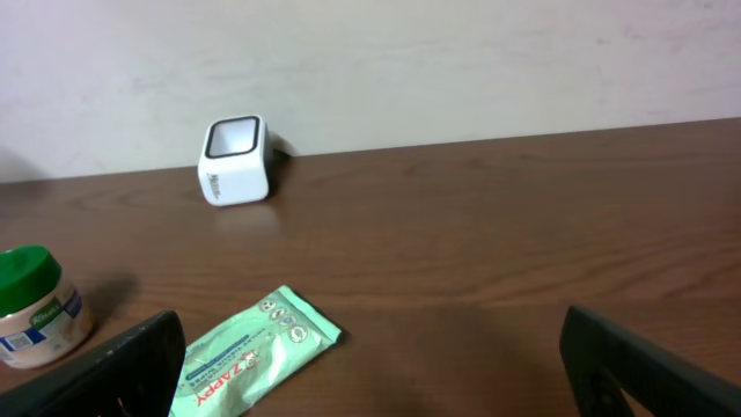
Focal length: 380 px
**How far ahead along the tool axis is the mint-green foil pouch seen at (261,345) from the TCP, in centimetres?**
13.4 centimetres.

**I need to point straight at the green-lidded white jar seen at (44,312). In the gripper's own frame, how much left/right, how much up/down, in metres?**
You'd move 0.255 metres left and 0.126 metres down.

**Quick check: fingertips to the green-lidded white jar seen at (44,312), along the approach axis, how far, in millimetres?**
158 millimetres.

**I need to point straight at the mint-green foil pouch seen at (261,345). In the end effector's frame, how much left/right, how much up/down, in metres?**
The gripper should go 0.078 metres left and 0.134 metres down.

